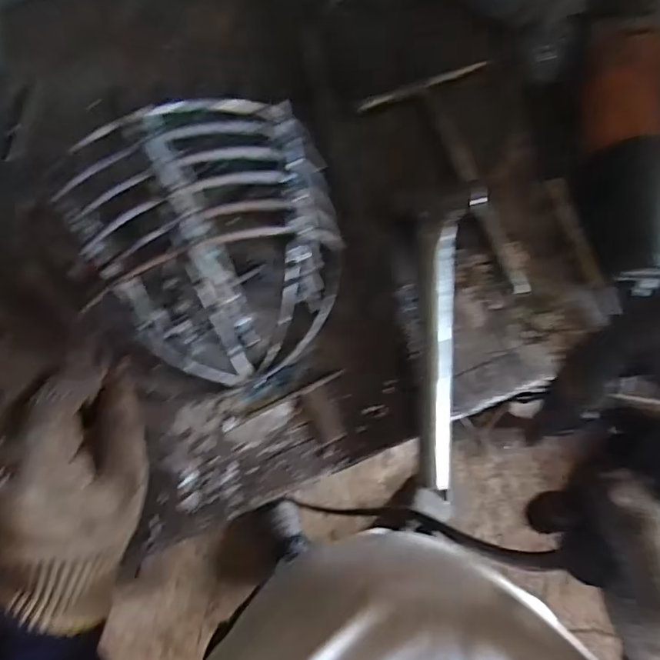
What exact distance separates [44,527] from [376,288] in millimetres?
286

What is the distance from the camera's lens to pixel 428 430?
388mm

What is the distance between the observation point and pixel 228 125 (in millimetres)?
369

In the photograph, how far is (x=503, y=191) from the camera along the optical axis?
46.2cm

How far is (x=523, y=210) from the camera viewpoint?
17.83 inches

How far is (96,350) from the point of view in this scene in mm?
305

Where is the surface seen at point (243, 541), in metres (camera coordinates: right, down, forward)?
(-0.206, 0.503, 1.223)

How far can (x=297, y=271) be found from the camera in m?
0.376

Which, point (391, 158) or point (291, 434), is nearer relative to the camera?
point (291, 434)

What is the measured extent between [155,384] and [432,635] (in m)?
0.266

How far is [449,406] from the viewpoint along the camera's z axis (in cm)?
38.7

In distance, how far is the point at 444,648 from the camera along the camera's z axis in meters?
0.254

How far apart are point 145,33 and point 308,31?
0.157 meters

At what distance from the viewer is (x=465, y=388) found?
0.413 meters

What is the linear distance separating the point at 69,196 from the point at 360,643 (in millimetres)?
322

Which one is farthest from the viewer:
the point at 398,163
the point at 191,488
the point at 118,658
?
the point at 118,658

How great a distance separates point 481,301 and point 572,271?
0.077m

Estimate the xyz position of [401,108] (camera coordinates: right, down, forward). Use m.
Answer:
(0.065, -0.200, 0.462)

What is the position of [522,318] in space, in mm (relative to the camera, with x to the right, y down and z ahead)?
(159, -10, 424)

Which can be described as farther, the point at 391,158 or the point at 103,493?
the point at 391,158

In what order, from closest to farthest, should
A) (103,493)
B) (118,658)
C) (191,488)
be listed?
(103,493) → (191,488) → (118,658)

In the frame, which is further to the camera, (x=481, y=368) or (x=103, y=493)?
(x=481, y=368)

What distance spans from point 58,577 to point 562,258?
0.423 meters
